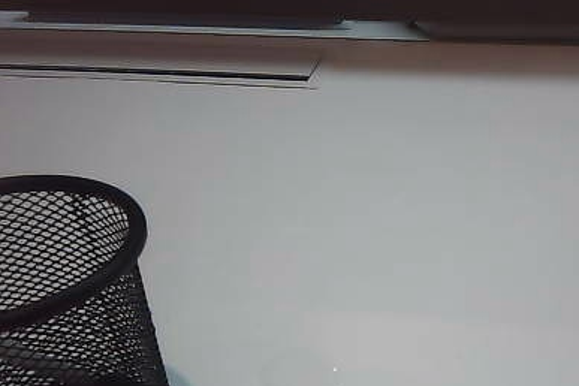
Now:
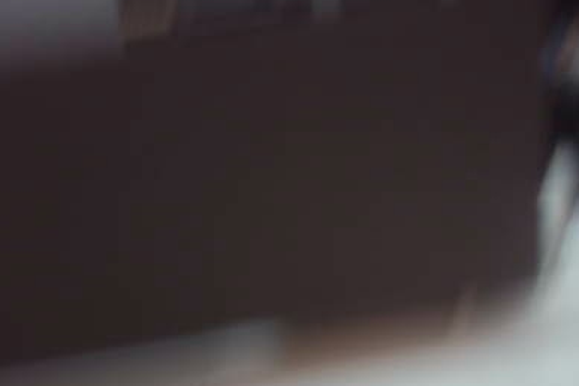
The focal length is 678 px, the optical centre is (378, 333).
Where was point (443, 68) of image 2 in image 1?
out of view
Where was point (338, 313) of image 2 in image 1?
[492, 5]
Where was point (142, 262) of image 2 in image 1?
out of view
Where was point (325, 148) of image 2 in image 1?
out of view
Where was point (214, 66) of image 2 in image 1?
out of view
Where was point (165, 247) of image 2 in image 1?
out of view
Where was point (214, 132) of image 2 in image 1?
out of view
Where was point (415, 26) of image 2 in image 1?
out of view
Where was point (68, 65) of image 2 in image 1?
out of view
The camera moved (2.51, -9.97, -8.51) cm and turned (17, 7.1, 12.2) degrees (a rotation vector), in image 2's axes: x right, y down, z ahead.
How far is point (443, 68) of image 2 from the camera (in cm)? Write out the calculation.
Match in image 1: out of view, so can't triangulate
Estimated depth ~ 75.8 cm
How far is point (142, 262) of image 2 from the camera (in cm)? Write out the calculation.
Match in image 1: out of view, so can't triangulate
Estimated depth ~ 80.2 cm
